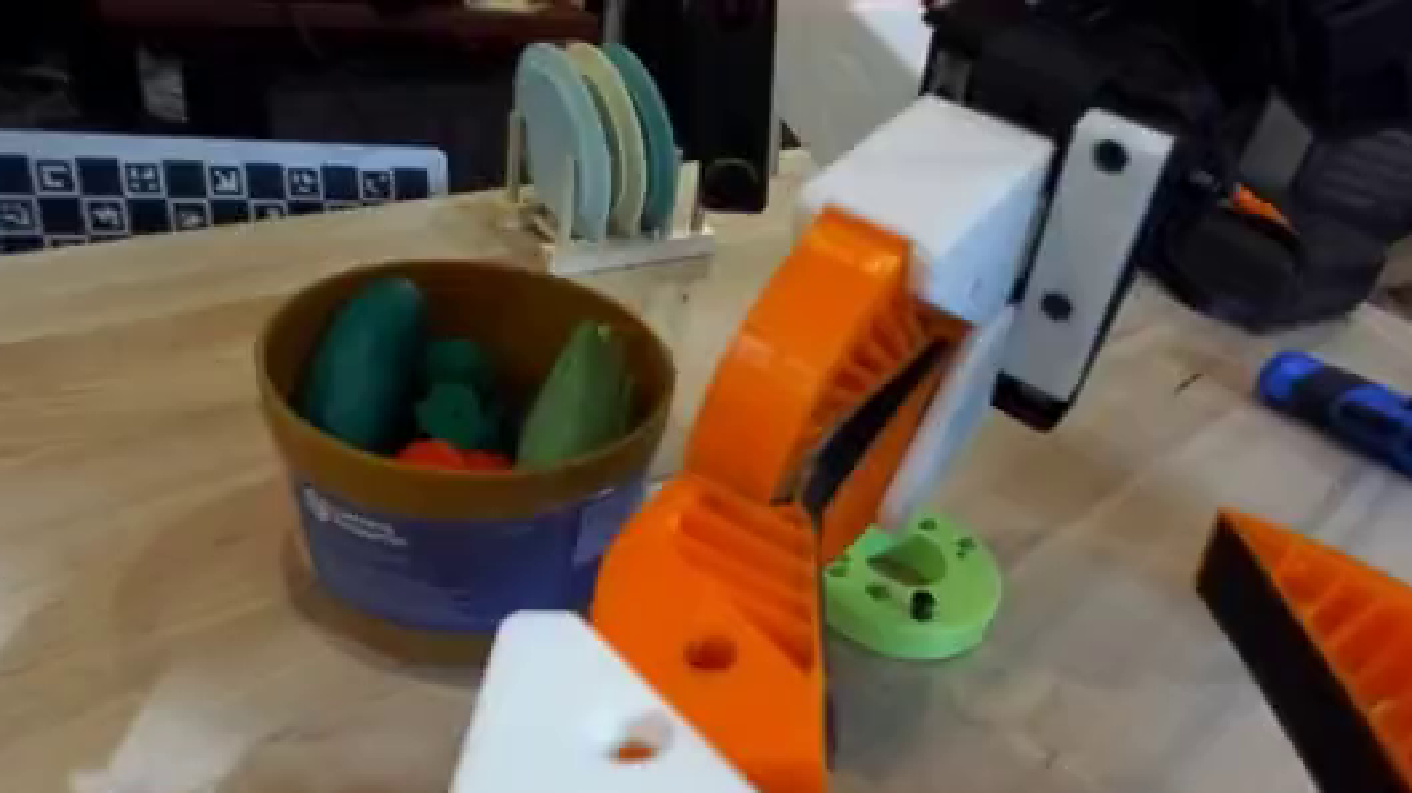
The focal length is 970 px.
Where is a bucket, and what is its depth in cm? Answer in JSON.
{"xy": [444, 548], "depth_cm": 29.5}
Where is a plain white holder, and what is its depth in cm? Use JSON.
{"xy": [575, 254], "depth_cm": 60.3}
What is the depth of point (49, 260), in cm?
49.7
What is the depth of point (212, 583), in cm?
35.4
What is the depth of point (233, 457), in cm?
40.9
